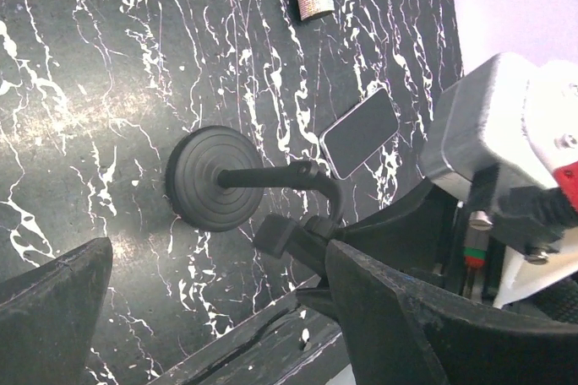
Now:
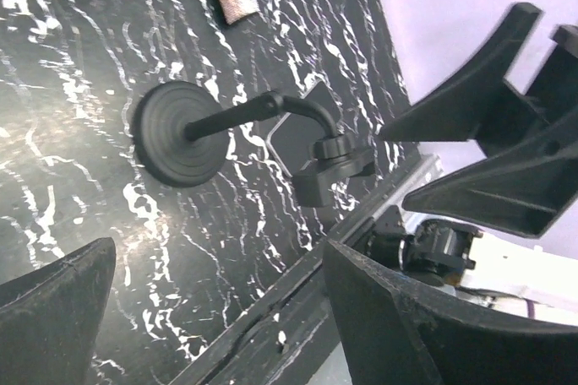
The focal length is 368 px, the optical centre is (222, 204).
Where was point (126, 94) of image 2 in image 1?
[196, 73]
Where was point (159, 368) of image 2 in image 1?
[185, 338]
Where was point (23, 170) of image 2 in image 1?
[94, 127]
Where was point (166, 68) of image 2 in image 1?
[236, 54]
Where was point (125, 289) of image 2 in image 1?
[167, 255]
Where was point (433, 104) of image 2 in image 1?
moved
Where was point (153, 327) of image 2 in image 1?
[186, 297]
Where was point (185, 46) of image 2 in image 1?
[257, 36]
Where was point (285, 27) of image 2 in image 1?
[355, 31]
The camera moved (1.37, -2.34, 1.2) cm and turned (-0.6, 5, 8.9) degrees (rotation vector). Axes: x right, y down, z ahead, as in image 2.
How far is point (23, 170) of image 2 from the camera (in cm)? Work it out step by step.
Match in image 1: (94, 127)
Lens distortion: small
Corrected for the turn = (94, 127) rotated by (0.6, -5, -8.9) degrees = (45, 144)
Parallax in y = 144 - 170 = -26 px
Pixels from centre = 144 - 204 = -60 px
Depth = (focal length * move down - pixels from centre * move ahead) / parallax = (368 * (-2.34) - (-60) * 1.2) / (-26) = (-861.12 - (-72)) / (-26) = -789.12 / (-26) = 30.4 cm
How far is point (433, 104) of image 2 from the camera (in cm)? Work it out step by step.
Match in image 1: it moved, so can't triangulate
Depth by eye ≈ 28.2 cm
